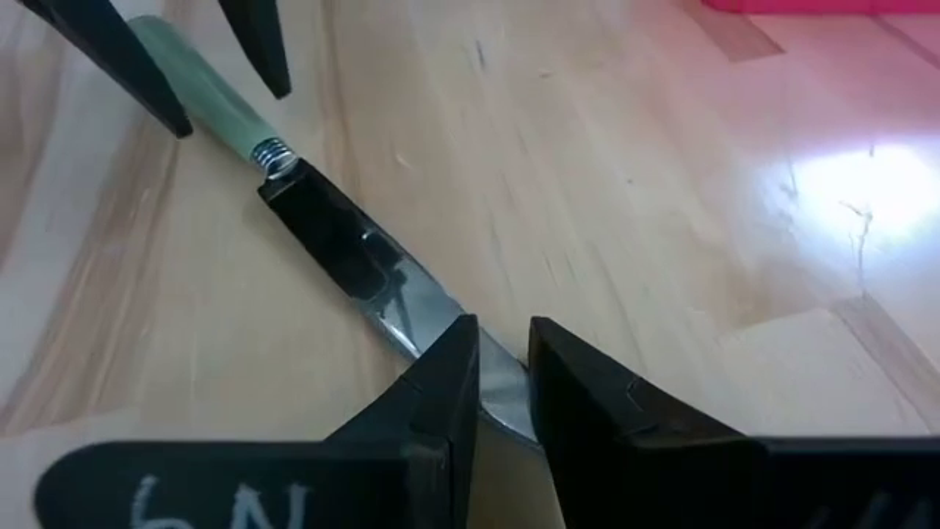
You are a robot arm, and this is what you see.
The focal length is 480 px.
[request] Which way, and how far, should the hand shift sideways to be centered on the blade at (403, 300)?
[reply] left 2.3 cm
